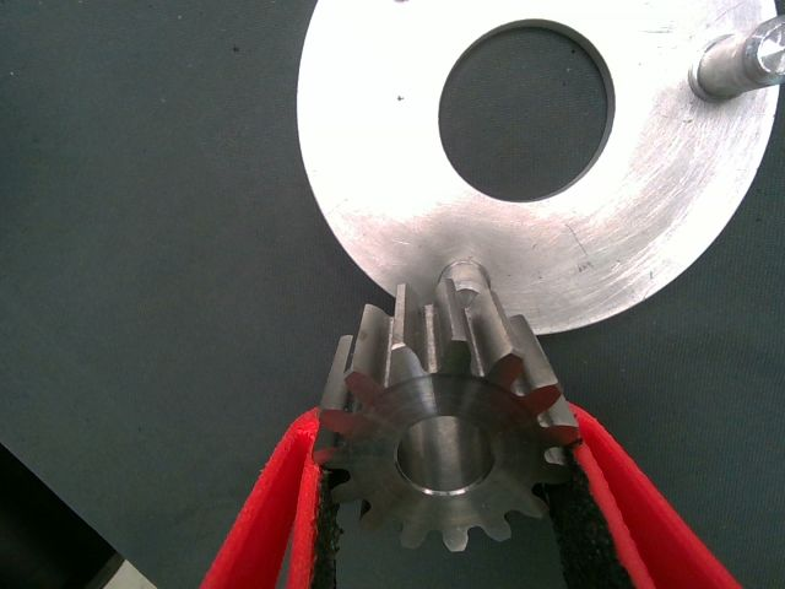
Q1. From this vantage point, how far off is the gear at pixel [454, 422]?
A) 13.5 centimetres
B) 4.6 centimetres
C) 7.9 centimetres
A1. C) 7.9 centimetres

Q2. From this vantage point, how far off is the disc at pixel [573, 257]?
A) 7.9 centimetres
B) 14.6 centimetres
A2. B) 14.6 centimetres

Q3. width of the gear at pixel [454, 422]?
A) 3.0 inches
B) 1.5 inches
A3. B) 1.5 inches

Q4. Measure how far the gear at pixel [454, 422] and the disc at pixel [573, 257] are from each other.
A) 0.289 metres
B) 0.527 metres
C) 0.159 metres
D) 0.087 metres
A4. D) 0.087 metres

